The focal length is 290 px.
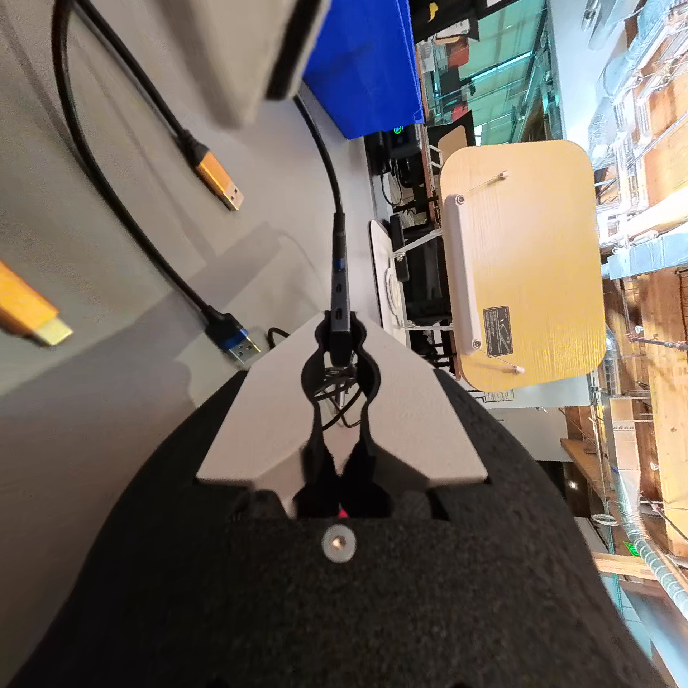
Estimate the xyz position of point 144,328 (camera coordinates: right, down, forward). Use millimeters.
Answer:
(-82, -6, 119)

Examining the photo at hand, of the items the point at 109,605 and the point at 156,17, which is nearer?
the point at 109,605

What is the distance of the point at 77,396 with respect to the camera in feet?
0.316

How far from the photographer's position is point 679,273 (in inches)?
148.91

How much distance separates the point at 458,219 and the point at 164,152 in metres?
0.340

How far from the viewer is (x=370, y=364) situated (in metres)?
0.099

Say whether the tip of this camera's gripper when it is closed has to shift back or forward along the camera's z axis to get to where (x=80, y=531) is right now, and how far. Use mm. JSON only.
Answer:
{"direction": "back", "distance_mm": 59}

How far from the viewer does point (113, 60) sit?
12.0 cm

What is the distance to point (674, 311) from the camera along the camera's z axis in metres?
3.842

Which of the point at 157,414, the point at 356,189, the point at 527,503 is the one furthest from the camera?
the point at 356,189

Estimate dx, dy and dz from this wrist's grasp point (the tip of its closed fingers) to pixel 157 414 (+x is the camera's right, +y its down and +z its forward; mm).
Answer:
(-76, 44, -33)

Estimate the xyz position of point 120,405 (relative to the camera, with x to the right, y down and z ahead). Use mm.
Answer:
(-83, 23, 107)

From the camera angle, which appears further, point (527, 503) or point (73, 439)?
point (73, 439)

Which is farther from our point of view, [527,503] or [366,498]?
[366,498]

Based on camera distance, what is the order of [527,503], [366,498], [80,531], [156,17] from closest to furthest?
[527,503] → [80,531] → [156,17] → [366,498]

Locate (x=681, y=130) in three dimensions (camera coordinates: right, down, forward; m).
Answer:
(4.100, -2.586, 3.504)

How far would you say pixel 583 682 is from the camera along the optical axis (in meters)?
0.036

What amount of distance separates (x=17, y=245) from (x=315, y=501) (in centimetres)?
20.7

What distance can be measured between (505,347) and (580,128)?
560.9 cm

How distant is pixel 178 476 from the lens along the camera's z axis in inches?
2.53

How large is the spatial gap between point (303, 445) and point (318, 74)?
362mm

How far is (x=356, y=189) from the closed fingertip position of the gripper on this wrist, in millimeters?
342

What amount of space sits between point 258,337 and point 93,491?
0.107 meters

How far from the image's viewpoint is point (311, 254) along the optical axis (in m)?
0.265

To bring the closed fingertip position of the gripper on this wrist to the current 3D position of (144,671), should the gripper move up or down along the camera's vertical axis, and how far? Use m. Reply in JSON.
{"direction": "down", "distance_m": 0.058}

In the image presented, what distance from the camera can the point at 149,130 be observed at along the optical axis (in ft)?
0.433

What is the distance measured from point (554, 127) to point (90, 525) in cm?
673.3
